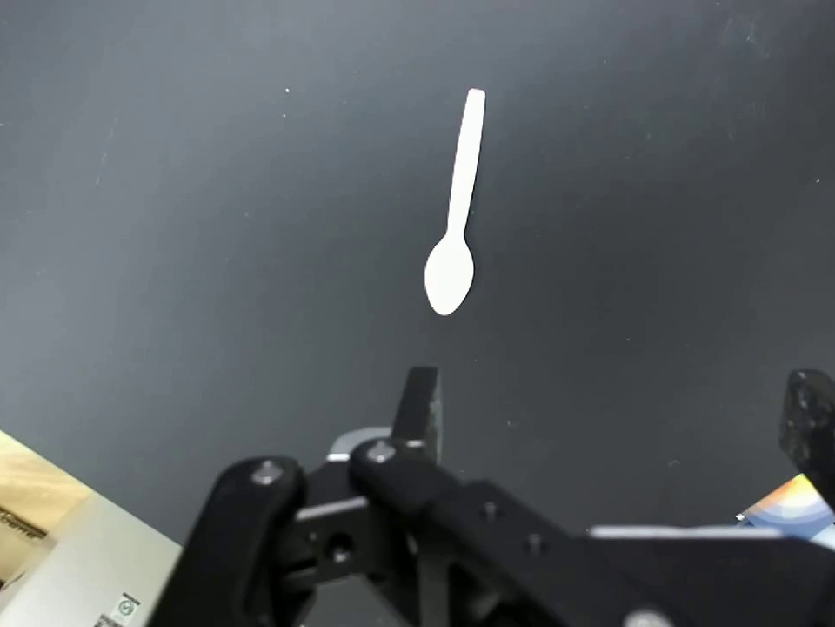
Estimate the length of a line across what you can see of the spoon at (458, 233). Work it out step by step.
True size ~ 12.6 cm
Edge pixels: (439, 314), (482, 134)
Apparent size = sqrt((482 - 439)**2 + (314 - 134)**2) = 185 px
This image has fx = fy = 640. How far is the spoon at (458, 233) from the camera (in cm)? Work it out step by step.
Depth = focal length * true size / apparent size = 640 * 12.6 / 185 = 43.6 cm
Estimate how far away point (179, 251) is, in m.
0.431
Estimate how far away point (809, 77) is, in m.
0.392
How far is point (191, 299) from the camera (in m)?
0.445
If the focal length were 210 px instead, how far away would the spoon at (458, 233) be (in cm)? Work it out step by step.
Depth = focal length * true size / apparent size = 210 * 12.6 / 185 = 14.3 cm
